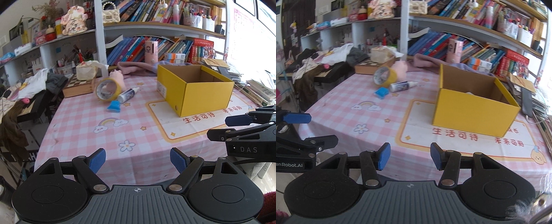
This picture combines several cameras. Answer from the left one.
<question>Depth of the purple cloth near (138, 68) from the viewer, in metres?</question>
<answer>0.671</answer>
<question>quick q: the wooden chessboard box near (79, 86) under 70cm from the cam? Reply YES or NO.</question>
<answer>YES</answer>
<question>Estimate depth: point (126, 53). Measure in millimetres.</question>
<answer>748</answer>
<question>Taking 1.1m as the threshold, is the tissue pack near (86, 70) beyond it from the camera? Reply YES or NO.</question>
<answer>NO</answer>
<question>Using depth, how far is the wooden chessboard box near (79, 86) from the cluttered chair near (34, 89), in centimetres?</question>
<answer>28.2</answer>
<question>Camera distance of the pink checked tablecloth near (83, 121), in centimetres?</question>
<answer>39.3</answer>
